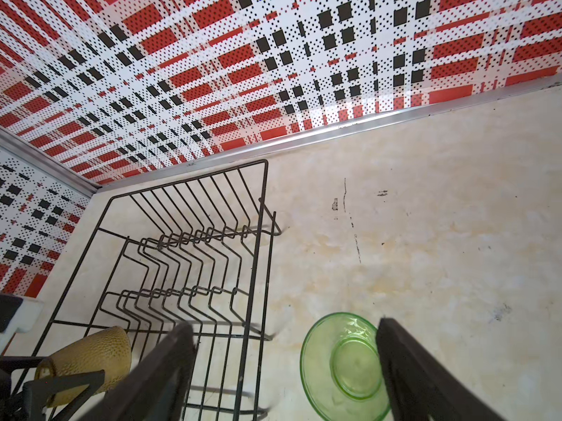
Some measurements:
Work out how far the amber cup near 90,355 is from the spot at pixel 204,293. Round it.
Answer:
6 in
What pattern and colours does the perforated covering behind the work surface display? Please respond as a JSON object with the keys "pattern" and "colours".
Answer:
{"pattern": "checked", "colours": ["red", "black", "white"]}
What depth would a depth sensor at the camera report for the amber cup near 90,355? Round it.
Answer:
12 in
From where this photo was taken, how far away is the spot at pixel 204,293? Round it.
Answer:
16 in
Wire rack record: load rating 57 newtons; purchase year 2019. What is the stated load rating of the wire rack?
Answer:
57 newtons
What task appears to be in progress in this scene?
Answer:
Dishes appear to be being placed in or removed from a wire dish rack.
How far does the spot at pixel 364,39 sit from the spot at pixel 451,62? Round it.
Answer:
6 in
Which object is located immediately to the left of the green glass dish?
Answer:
The dark wire rack
